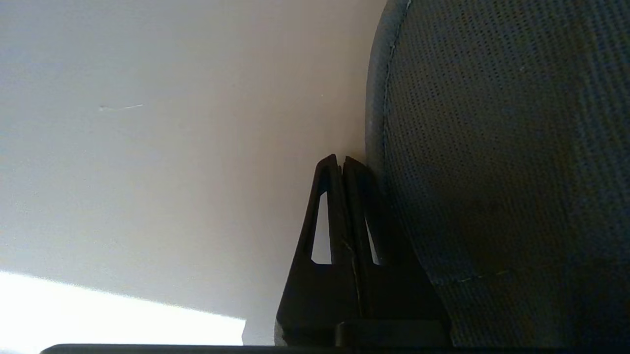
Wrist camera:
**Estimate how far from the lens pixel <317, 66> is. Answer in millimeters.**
121 mm.

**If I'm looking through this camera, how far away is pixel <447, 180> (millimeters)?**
102 mm.

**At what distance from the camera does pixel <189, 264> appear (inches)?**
4.6 in.

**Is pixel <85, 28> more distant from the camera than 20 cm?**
No.

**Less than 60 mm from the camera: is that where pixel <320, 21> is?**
No.

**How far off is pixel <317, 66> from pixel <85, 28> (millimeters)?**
98 mm.

